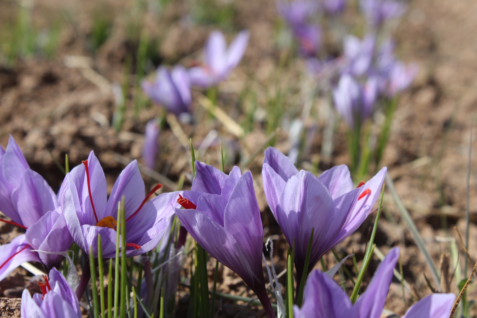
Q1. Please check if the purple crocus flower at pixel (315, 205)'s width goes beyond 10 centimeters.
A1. no

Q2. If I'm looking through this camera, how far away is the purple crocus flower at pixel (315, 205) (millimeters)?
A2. about 212 millimeters

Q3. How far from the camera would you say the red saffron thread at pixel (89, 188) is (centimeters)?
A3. about 22.2 centimeters

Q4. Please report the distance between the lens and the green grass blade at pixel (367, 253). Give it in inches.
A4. about 8.5 inches

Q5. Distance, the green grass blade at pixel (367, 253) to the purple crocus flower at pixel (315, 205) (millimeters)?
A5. about 28 millimeters

